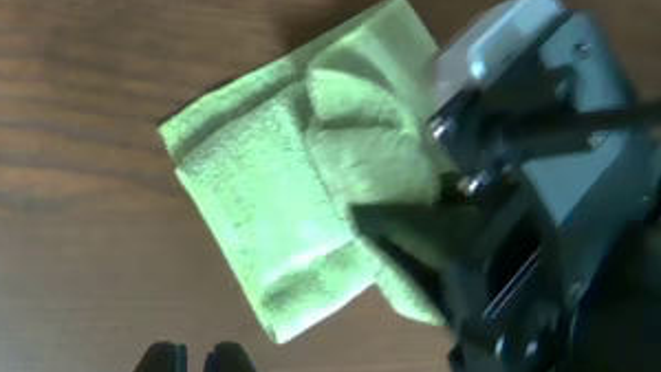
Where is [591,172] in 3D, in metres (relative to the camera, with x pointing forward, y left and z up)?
(0.231, -0.076, 0.005)

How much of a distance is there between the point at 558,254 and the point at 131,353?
0.621 ft

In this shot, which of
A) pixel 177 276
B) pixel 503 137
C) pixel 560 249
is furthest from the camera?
pixel 177 276

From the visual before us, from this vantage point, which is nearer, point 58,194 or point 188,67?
point 58,194

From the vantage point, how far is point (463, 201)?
0.269 metres

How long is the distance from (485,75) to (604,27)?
0.949ft

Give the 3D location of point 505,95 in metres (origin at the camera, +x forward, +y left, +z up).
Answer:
(0.206, -0.046, 0.025)

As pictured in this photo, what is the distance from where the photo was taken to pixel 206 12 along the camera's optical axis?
1.128ft

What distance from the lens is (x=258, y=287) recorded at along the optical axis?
0.332m

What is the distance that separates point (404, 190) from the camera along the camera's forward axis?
0.965 ft

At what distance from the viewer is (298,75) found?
35.4 cm

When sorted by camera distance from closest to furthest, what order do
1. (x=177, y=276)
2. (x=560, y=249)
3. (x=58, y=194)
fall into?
(x=560, y=249)
(x=58, y=194)
(x=177, y=276)

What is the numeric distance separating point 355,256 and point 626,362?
14.3 cm

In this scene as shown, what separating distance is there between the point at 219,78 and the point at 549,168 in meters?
0.178

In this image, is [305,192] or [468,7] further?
[468,7]

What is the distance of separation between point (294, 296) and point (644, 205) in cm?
15.1

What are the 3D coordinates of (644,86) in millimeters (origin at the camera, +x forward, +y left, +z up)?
(470, -185, 61)

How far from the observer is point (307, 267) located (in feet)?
1.107

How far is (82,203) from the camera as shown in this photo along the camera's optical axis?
0.312m

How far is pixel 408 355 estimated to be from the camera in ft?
1.263

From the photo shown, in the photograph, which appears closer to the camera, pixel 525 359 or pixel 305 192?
pixel 525 359

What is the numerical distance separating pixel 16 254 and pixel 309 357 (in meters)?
0.149

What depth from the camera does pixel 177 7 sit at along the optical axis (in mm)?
337
